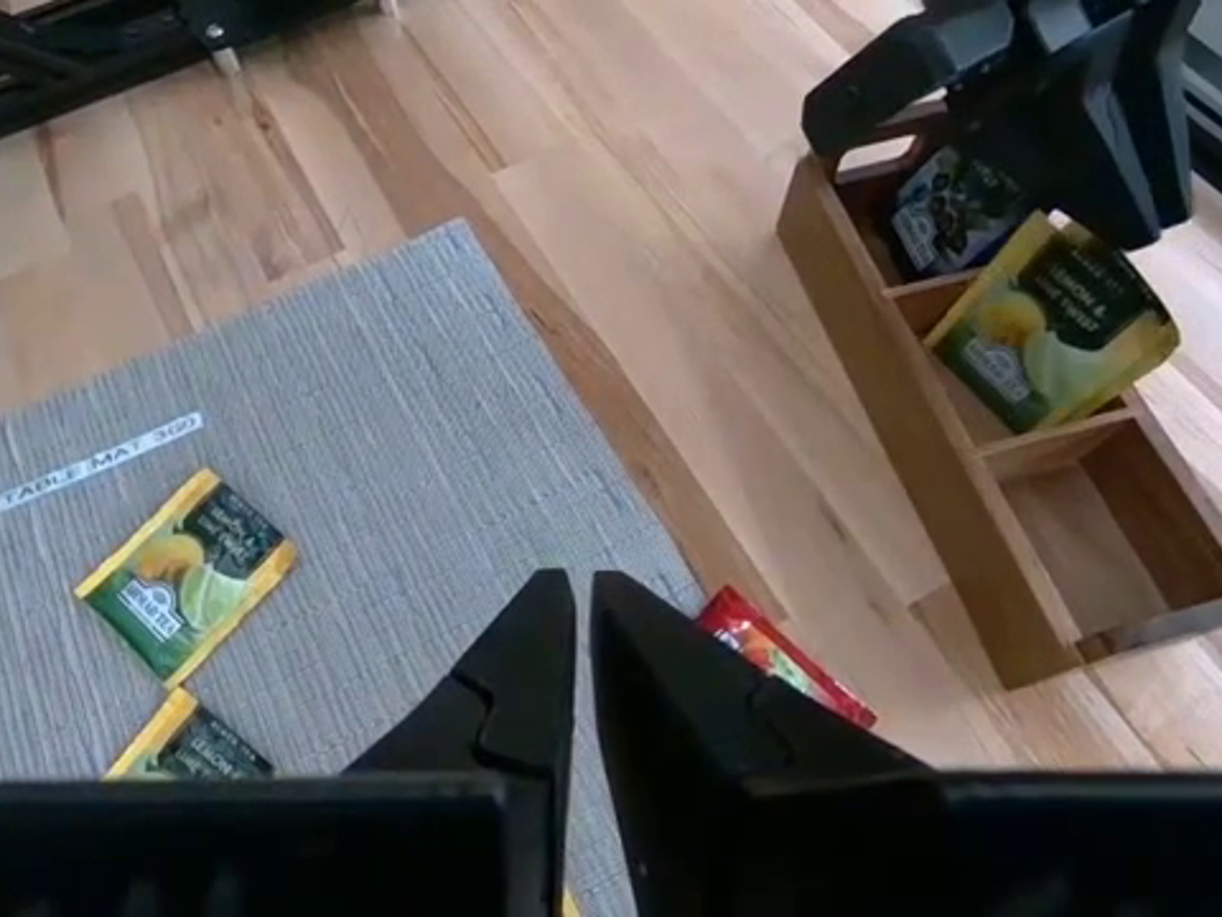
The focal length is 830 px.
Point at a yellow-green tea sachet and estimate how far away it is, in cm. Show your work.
Pixel: (1050, 322)
Endpoints: (990, 266), (1118, 393)
Size in the image = sqrt((1118 - 990)^2 + (393 - 266)^2) = 180 px
True size ≈ 6.9 cm
Depth = focal length * true size / size in the image = 830 * 6.9 / 180 = 31.8 cm
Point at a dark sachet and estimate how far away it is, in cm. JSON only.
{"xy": [950, 210], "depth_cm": 36.6}
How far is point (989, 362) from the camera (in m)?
0.348
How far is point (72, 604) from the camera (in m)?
0.350
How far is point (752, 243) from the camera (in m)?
0.417
